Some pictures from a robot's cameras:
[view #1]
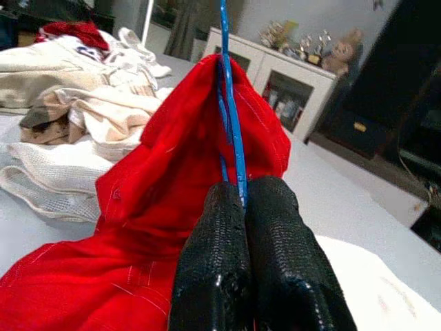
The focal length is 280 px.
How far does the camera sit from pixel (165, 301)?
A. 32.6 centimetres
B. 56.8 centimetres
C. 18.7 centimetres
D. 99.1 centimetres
C
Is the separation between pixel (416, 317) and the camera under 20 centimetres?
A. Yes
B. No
B
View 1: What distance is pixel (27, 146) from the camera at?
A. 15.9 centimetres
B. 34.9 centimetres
B
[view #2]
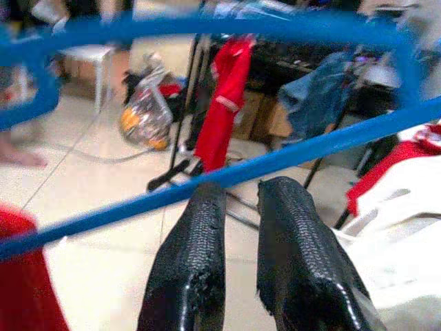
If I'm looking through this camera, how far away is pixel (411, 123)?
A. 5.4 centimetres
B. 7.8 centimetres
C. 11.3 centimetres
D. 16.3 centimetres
C
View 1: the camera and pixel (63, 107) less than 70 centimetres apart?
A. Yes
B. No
A
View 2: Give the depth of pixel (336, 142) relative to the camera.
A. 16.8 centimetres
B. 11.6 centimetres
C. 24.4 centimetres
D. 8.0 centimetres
B
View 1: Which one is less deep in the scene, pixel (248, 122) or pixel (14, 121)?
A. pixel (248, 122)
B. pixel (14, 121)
A
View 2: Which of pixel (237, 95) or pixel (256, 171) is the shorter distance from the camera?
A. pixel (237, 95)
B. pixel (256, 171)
B
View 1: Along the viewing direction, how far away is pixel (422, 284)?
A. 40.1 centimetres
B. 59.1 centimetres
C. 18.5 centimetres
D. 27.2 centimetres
A
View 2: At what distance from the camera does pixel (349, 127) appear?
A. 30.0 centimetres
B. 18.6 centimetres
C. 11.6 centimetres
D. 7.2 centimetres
C
